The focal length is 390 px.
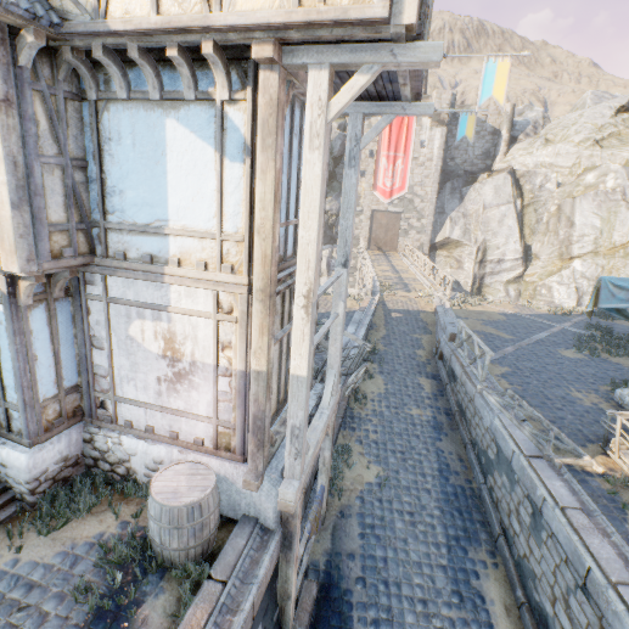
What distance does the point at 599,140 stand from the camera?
110ft

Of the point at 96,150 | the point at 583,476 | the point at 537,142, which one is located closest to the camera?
the point at 96,150

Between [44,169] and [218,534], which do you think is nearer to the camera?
[44,169]

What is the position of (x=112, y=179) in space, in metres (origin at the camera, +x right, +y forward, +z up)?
(-3.01, 5.65, 2.01)

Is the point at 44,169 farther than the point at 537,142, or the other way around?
the point at 537,142

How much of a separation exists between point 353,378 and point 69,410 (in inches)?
274

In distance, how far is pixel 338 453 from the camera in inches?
456

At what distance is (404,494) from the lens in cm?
1056

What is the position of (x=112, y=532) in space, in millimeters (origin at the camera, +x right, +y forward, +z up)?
(-3162, 6110, -3395)

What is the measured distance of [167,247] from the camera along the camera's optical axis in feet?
18.8

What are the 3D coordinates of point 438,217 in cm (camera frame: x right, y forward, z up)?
(1243, 3921, 982)

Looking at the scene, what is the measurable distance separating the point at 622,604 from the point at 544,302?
3062 centimetres

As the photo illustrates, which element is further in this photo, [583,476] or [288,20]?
[583,476]

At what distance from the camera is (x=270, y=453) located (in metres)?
6.59

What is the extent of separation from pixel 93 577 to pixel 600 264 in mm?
35102

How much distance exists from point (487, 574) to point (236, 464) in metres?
6.54

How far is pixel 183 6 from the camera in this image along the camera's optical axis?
4.18 metres

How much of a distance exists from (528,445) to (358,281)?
1260 inches

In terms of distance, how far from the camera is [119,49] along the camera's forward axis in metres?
4.91

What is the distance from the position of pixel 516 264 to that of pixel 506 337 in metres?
21.7

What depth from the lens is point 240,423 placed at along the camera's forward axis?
20.4ft

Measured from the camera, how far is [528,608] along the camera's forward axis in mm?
8060

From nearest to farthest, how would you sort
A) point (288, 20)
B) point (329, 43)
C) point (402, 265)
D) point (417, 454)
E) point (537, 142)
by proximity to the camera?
1. point (288, 20)
2. point (329, 43)
3. point (417, 454)
4. point (402, 265)
5. point (537, 142)
